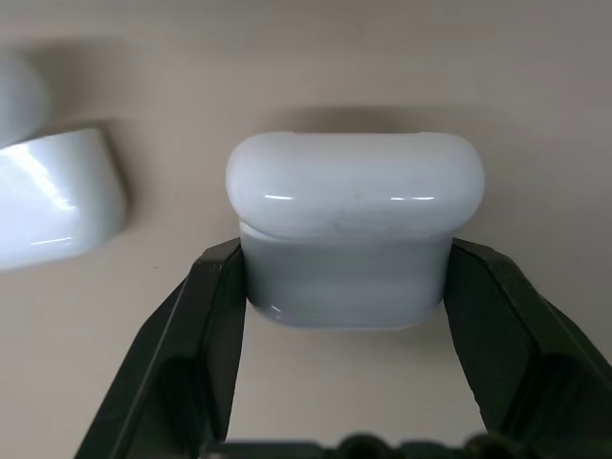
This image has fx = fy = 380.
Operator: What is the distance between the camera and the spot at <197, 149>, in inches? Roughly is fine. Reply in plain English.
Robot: It's about 4 inches away.
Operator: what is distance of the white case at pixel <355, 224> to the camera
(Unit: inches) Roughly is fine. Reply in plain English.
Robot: Approximately 3 inches.
